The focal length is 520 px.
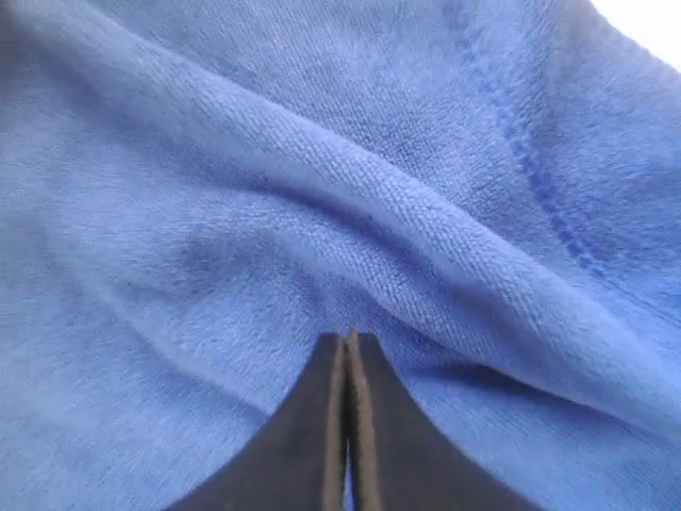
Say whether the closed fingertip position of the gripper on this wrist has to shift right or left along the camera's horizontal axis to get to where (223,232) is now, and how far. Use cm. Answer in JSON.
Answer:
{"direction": "left", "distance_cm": 3.3}

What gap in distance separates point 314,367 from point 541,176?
83mm

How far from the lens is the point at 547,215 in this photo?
0.140 meters

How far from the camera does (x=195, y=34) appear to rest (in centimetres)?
15.0

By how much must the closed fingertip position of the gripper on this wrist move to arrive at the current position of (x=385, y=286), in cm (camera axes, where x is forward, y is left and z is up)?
(1.4, -1.0, 1.8)

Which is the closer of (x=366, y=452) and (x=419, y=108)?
(x=366, y=452)

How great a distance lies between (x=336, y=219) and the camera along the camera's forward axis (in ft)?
0.454

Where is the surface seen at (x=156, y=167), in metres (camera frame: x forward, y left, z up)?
(0.151, 0.052, 0.018)

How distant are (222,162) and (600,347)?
105 millimetres

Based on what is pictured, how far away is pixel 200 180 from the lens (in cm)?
14.8

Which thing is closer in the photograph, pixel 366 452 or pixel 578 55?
pixel 366 452

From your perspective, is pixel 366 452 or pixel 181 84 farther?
pixel 181 84

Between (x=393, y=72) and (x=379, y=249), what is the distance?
0.051 meters

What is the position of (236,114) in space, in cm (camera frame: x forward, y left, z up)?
(13.7, 2.7, 3.1)

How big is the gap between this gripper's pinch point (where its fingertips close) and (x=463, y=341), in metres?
0.034

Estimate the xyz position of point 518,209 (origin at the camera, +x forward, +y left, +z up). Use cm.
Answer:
(14.1, -4.8, 0.6)

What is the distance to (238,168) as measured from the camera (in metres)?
0.143

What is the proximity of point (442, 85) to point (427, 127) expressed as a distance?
13 millimetres

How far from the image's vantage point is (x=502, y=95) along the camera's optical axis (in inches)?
5.69

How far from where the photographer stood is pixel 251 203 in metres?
0.142

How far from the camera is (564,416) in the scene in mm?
138

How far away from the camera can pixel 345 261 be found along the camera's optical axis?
5.35 inches

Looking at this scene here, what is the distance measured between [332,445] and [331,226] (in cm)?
7.1

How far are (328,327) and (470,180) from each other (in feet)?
0.180

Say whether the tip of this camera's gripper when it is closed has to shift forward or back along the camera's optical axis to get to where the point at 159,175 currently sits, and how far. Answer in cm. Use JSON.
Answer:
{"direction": "forward", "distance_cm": 3.1}
